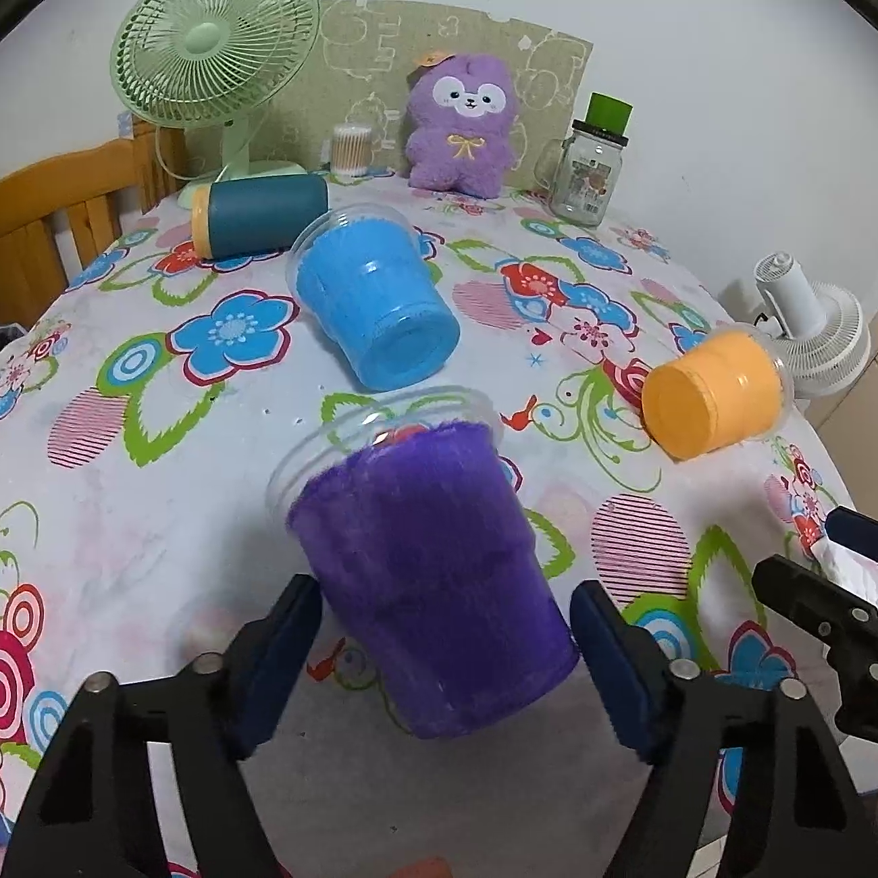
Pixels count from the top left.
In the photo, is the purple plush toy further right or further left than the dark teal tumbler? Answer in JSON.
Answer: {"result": "right"}
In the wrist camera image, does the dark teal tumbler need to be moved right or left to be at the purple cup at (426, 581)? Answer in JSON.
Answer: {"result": "right"}
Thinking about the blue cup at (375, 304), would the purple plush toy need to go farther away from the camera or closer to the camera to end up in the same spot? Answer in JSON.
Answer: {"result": "closer"}
